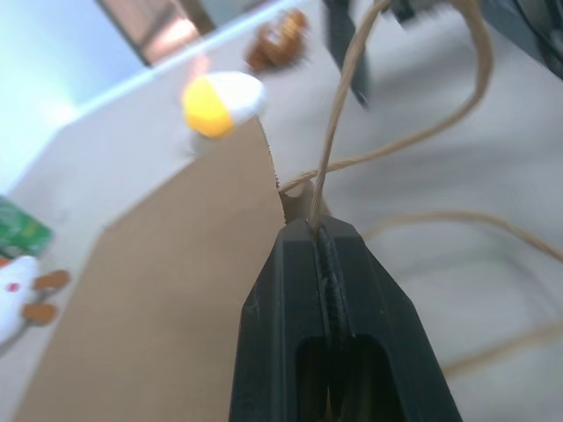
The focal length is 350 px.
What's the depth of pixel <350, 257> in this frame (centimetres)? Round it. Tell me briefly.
The depth is 7 cm.
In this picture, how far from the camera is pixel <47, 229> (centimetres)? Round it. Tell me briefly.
I'd say 42 cm.
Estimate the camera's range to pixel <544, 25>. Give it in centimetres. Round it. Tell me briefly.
I'd estimate 26 cm.
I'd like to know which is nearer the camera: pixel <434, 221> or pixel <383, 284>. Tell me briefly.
Pixel <383, 284>.
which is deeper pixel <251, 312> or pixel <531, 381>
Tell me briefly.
My answer is pixel <531, 381>.
